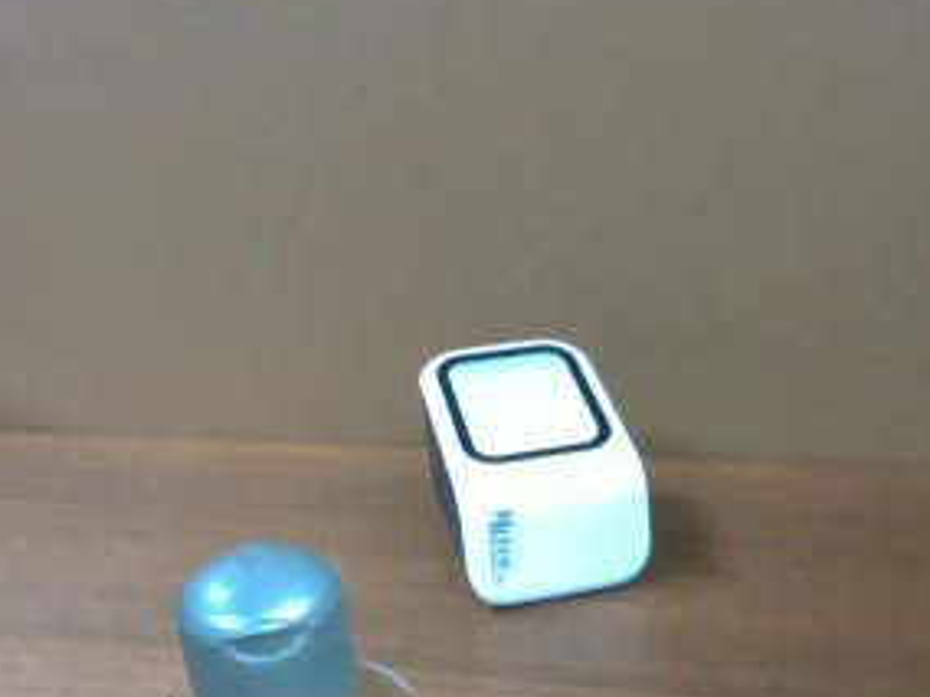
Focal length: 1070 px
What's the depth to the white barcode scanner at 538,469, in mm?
It's roughly 483 mm from the lens.
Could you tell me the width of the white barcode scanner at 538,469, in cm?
Around 9.4 cm, I'd say.
